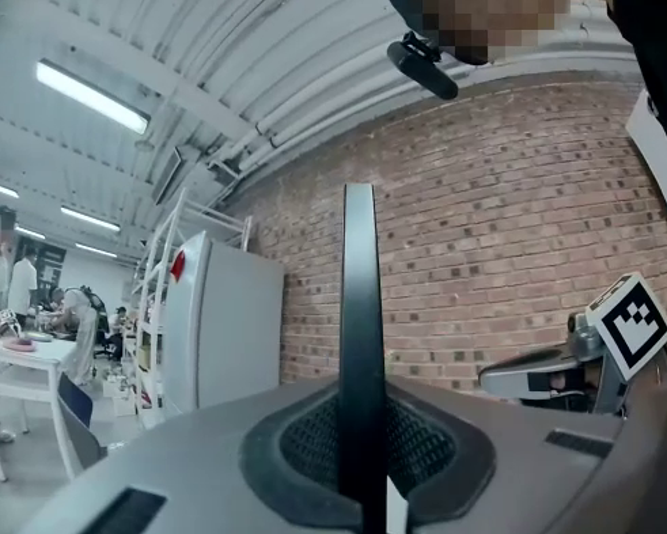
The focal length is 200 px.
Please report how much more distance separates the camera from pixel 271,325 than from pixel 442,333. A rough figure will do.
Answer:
Approx. 45 cm.
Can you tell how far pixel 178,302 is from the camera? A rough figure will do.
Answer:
Approx. 96 cm.
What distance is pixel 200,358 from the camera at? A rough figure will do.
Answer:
Approx. 84 cm.
